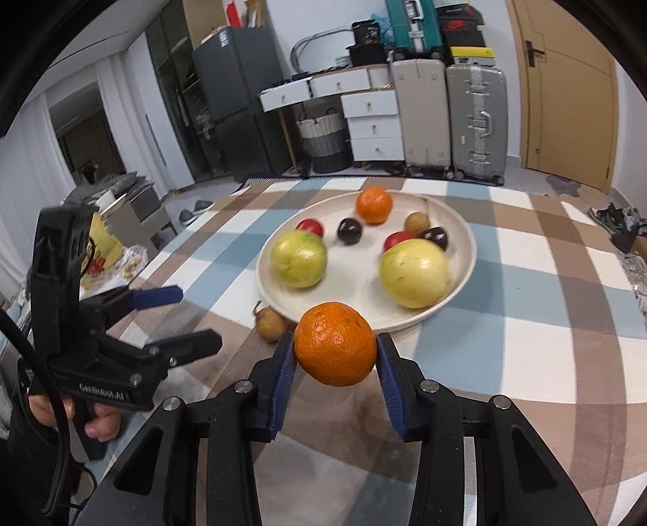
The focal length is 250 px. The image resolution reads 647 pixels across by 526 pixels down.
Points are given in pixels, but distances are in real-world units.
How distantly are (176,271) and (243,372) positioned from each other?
0.225 meters

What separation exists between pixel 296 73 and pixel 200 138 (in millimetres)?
1170

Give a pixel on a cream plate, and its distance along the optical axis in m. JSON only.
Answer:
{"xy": [461, 227], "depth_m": 0.206}

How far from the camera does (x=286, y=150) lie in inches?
71.96

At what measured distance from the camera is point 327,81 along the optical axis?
1176 millimetres

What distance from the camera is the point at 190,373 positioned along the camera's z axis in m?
0.178

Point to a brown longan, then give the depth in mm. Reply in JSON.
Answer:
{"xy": [270, 323], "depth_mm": 175}

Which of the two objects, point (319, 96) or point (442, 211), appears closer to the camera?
point (442, 211)

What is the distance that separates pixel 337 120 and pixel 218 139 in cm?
115.5

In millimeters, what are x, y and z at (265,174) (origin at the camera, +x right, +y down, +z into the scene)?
(-593, -901, 1914)

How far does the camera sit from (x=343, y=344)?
3.96 inches

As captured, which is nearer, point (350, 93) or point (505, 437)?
point (505, 437)

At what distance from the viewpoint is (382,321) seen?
7.04 inches

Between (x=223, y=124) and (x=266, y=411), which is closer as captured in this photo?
(x=266, y=411)

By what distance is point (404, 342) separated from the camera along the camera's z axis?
6.53 inches

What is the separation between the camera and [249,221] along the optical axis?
35.9cm

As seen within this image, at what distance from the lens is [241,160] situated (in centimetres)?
189.2

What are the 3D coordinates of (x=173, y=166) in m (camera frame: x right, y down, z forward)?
(-2.038, -1.438, 2.378)

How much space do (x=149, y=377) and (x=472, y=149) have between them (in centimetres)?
156.5
